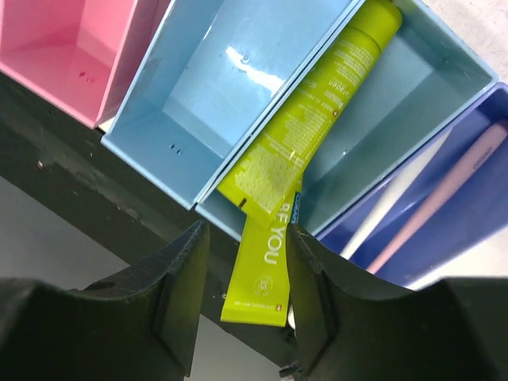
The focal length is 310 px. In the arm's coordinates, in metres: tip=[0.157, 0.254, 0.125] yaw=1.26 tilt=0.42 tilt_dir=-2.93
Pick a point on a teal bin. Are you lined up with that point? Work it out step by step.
Teal bin: at (413, 86)
Where the gripper would land: (267, 175)
Error right in the image ≈ 0.090 m
Error up in the image ≈ 0.048 m
Image right, in the arm's axes = (cos(yaw), sin(yaw)) = (cos(1.26), sin(1.26)) = (0.306, 0.952)
Image up, in the arm's axes = (-sin(yaw), cos(yaw)) = (-0.952, 0.306)
Move = error right × image right + error up × image up = 0.090 × (0.306, 0.952) + 0.048 × (-0.952, 0.306) = (-0.018, 0.100) m
Goal = tip + move = (0.157, 0.254) + (-0.018, 0.100) = (0.139, 0.354) m
Distance to move = √((-0.018)² + 0.100²) = 0.102 m
Lined up (within 0.02 m)? 0.102 ≥ 0.02, so no
